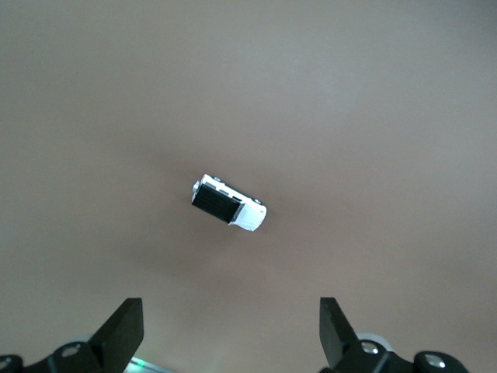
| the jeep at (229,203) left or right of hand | Left. |
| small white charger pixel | Not in this picture. |
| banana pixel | Not in the image. |
